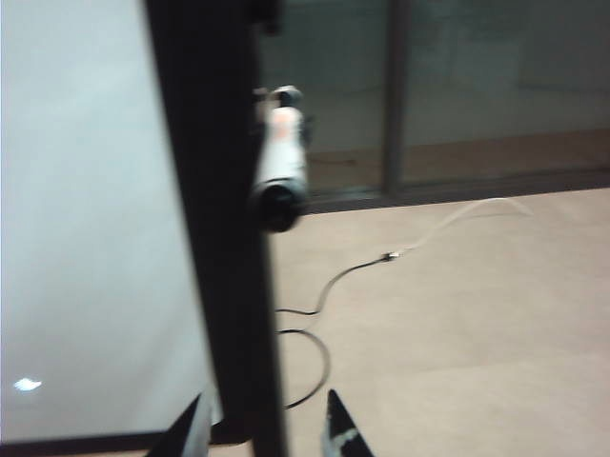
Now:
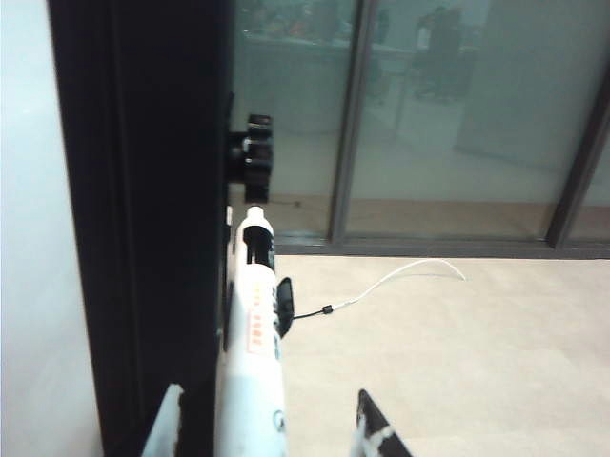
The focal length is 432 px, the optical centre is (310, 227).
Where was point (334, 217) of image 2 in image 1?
[387, 166]
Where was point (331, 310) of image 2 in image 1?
[390, 258]
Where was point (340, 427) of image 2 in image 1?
[407, 360]
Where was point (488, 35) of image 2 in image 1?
out of view
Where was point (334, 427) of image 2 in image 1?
[401, 360]
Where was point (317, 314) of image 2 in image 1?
[377, 263]
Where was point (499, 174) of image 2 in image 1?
[561, 102]
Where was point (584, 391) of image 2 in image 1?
out of view
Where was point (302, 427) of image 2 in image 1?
[371, 362]
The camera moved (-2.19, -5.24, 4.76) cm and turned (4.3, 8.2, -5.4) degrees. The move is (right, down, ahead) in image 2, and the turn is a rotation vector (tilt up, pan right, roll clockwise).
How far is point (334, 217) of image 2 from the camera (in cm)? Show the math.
Same point in image 1: (387, 166)
Lens distortion: small
With the camera's turn undone = (387, 166) rotated by (-4.3, -8.2, 5.4) degrees = (328, 204)
Disparity in y = 204 - 217 = -13 px
Pixels from centre = 204 - 227 = -23 px
Depth = (focal length × move down - pixels from centre × move ahead) / disparity = (432 × (-5.24) - (-23) × 4.76) / (-13) = (-2263.68 - (-109.48)) / (-13) = -2154.2 / (-13) = 165.7 cm
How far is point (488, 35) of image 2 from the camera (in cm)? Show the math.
Same point in image 1: out of view, so can't triangulate
Depth by eye ≈ 144.0 cm
